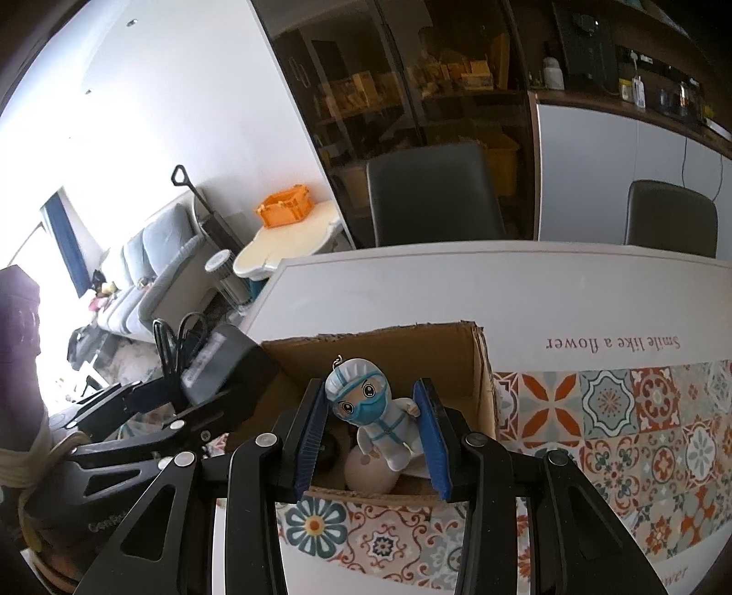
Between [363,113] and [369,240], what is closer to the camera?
[363,113]

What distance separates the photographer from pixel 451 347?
0.866 feet

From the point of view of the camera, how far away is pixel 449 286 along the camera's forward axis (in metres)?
0.486

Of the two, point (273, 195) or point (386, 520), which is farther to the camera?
point (273, 195)

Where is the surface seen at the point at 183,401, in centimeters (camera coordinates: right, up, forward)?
(-12.2, -5.6, 14.9)

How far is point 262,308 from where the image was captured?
61.1 centimetres

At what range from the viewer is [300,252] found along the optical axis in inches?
48.47

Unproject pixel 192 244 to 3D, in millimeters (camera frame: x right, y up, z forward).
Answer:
(-1255, 500, 1660)

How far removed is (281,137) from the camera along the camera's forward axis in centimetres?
129.8

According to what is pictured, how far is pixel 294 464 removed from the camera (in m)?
0.068

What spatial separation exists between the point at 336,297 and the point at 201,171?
1.797m

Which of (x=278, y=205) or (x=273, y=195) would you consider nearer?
(x=278, y=205)

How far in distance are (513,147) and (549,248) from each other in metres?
0.665

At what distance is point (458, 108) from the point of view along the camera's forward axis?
2.711ft

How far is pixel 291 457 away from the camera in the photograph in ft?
0.231

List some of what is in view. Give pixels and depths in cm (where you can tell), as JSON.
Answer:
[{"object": "tiled mat", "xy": [641, 421]}, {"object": "small white-and-blue figurine keychain", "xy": [371, 408], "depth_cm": 9.9}]

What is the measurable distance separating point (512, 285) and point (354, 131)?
93.2cm

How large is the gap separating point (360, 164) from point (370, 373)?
3.942 feet
